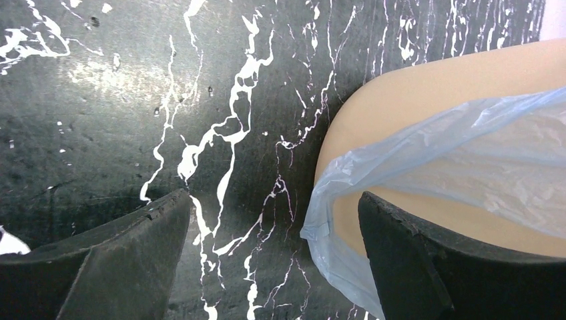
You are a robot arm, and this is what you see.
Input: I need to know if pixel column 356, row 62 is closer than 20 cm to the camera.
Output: No.
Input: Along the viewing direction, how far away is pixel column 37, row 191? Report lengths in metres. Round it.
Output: 0.13 m, roughly.
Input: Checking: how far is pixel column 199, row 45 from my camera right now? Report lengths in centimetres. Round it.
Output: Its depth is about 16 cm.
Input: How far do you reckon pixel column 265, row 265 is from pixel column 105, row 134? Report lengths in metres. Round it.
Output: approx 0.14 m
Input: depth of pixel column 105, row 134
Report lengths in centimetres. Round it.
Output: Depth: 14 cm.
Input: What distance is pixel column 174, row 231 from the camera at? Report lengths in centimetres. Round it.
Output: Roughly 13 cm from the viewpoint.
